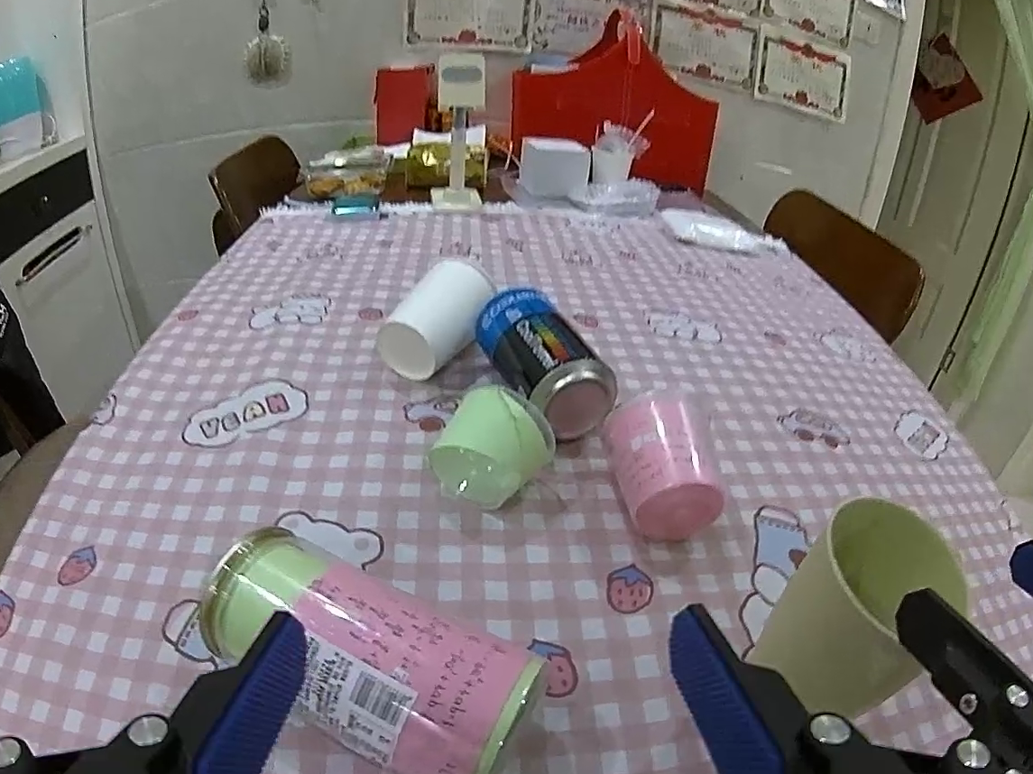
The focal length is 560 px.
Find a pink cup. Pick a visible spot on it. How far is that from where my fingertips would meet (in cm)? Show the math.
Where the fingertips would meet: at (484, 614), depth ~ 13.1 cm
Pink cup: at (662, 466), depth ~ 29.0 cm
Forward = object depth - fingertip depth = 29.0 - 13.1 = 15.9 cm
Right of the fingertips ~ 9.6 cm
Down from the fingertips ~ -3.6 cm
Distance = sqrt(forward**2 + right**2 + down**2) = sqrt(15.9**2 + 9.6**2 + (-3.6)**2) = 18.9 cm
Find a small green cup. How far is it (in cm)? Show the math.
Location: (491, 457)
Edges: (463, 499), (526, 398)
Apparent size = sqrt((526 - 463)**2 + (499 - 398)**2) = 119 px
True size ~ 6.8 cm
Depth = focal length * true size / apparent size = 560 * 6.8 / 119 = 32.0 cm
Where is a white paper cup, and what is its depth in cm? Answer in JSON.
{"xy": [437, 317], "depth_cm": 39.3}
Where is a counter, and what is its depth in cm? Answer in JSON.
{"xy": [319, 516], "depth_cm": 31.4}
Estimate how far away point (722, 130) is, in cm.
107.1
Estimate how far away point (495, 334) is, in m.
0.39
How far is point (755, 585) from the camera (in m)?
0.29
